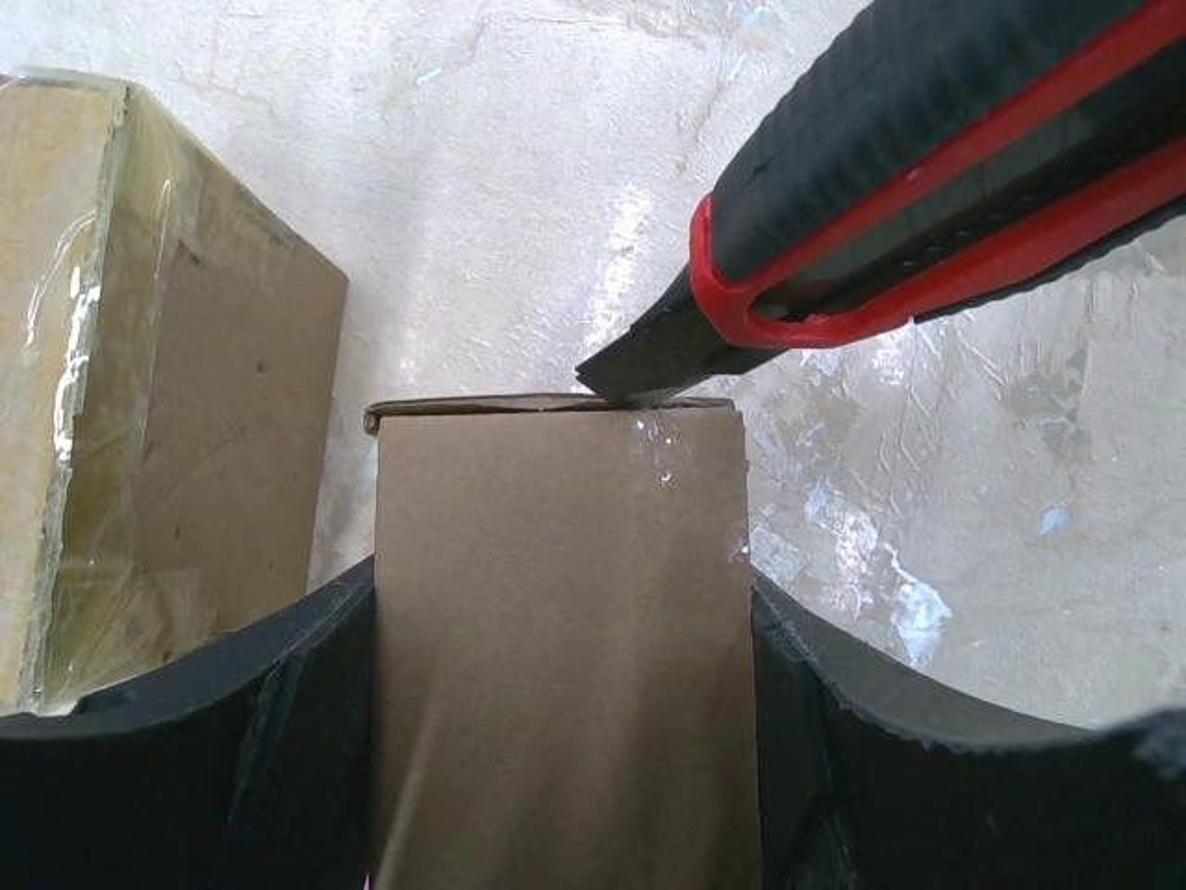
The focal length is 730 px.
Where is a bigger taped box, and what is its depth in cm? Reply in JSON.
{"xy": [566, 681], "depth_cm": 11.0}
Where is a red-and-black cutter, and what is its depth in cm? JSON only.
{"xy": [973, 147], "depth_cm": 5.3}
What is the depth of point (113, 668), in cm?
13.5
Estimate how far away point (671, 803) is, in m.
0.107
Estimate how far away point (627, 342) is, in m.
0.095
